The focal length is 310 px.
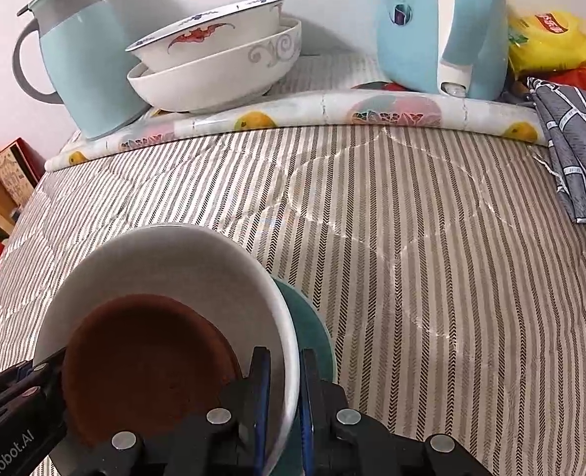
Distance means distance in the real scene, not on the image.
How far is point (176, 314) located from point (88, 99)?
0.354 metres

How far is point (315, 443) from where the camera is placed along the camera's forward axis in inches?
2.53

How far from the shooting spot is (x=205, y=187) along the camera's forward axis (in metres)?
0.243

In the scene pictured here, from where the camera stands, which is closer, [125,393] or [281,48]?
[125,393]

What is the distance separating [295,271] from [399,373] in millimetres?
85

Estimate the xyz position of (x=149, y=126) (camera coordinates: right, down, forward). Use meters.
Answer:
(-0.152, -0.125, 0.289)

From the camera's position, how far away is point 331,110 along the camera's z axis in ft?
0.794

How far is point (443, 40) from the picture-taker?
7.70 inches

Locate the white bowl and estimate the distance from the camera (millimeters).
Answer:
(173, 263), 129 millimeters

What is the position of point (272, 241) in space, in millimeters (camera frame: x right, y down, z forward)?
(-14, 3, 199)

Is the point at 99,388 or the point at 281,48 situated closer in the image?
the point at 99,388

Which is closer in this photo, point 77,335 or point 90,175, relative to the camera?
point 77,335

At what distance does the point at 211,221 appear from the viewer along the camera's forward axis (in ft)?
0.721

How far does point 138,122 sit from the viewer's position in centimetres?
32.4

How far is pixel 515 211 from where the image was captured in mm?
183

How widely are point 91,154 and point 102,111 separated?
0.203 feet

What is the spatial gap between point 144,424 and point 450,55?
1.038 ft

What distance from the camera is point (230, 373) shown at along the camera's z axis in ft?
0.338
